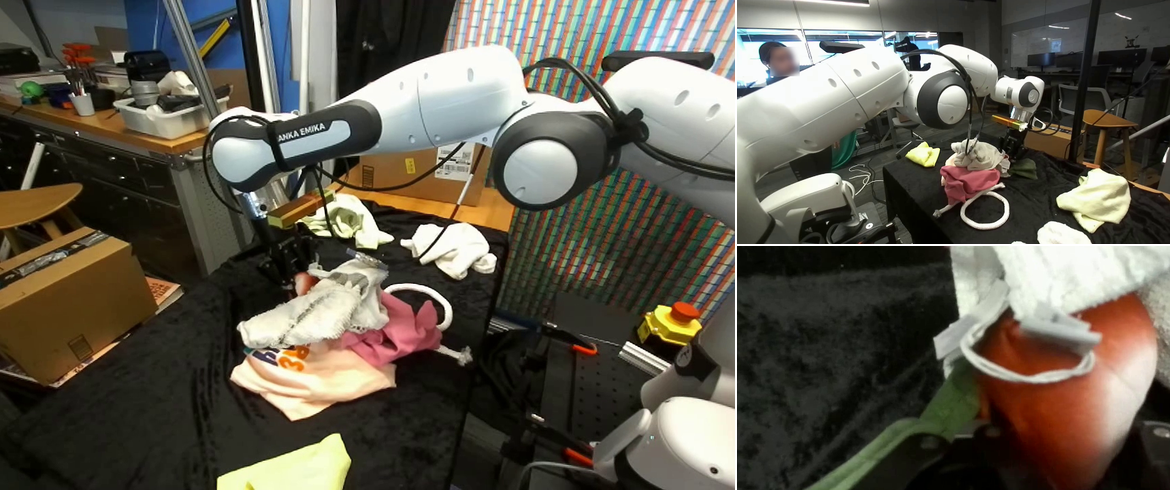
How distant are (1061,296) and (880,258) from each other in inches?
4.34

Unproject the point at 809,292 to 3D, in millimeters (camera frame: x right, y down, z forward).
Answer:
(-66, -35, 200)

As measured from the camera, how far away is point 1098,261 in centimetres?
11.2

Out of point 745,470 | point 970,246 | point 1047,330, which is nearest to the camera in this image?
point 1047,330

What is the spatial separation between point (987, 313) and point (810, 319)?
0.344 feet

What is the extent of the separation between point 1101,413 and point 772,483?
0.147m

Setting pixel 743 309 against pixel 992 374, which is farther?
pixel 743 309

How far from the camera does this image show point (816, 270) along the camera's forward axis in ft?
0.658

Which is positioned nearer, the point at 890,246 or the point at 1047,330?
the point at 1047,330

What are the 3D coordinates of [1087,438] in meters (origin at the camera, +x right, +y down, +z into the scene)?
(0.038, 0.020, 0.120)

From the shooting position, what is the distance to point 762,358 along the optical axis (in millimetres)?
198

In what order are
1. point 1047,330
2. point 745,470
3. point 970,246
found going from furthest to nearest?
point 745,470
point 970,246
point 1047,330

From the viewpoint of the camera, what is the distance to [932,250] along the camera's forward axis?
0.200m

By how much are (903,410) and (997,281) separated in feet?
0.292

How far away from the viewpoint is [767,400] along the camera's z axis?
0.197 m

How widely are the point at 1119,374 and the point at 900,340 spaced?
0.353ft

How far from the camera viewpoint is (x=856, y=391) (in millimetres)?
197

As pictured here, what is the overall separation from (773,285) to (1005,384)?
0.428 feet

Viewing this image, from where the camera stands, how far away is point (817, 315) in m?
0.199

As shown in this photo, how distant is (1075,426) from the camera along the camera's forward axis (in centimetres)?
11.9

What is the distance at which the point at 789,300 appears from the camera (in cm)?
20.0

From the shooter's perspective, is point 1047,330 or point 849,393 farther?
point 849,393

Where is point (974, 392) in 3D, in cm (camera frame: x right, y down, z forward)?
(0.7, 0.8, 14.6)
